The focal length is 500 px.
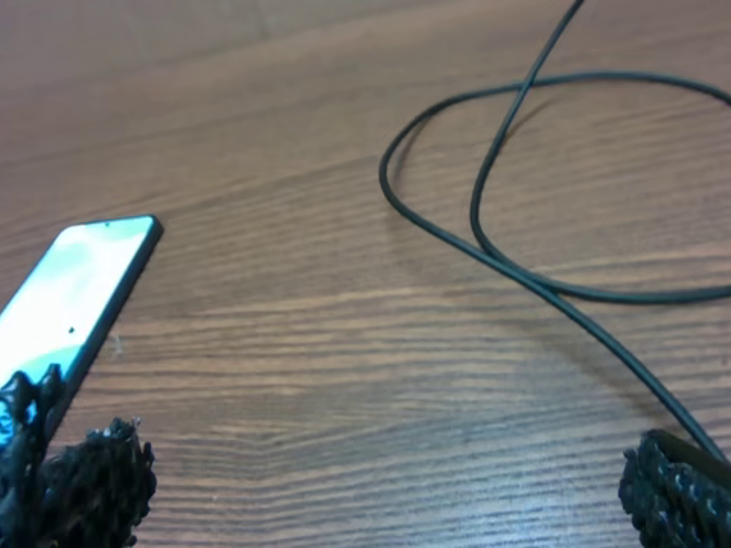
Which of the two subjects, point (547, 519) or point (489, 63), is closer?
point (547, 519)

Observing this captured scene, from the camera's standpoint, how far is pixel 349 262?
269mm

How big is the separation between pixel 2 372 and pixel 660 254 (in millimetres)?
333

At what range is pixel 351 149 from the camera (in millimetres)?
344

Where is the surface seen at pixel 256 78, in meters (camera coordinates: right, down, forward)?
(-0.101, -0.183, 0.467)

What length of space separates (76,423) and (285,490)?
0.382 feet

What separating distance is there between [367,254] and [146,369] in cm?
12.6

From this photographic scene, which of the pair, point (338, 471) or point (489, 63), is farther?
point (489, 63)

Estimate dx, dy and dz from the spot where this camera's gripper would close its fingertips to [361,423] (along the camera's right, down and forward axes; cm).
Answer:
(-0.7, 2.7, 10.9)

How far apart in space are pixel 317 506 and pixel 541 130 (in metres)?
0.252

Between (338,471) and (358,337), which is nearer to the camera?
(338,471)

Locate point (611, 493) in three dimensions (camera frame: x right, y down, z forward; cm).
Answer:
(8.3, 7.5, 16.2)

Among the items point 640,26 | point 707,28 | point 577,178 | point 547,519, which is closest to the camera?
point 547,519

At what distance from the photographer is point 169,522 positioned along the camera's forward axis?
0.645 feet

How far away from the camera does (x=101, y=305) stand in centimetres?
28.2

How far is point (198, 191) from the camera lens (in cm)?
35.5

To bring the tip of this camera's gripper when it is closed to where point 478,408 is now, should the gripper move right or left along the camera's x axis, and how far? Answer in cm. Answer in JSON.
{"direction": "right", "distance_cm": 3.9}

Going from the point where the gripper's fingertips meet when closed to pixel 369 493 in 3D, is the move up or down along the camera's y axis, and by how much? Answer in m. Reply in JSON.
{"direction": "down", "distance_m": 0.047}

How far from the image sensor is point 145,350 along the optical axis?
262 millimetres

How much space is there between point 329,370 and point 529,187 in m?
0.151

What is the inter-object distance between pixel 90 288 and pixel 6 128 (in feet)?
1.157

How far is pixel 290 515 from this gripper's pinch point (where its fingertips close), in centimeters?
11.3

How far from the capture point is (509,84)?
350 millimetres

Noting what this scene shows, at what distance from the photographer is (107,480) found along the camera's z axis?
0.083 m

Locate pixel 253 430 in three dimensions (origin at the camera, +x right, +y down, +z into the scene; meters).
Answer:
(-0.047, 0.067, 0.214)

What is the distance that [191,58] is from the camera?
54.6cm

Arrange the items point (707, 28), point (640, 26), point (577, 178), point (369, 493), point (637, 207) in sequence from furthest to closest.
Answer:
point (640, 26), point (707, 28), point (577, 178), point (637, 207), point (369, 493)
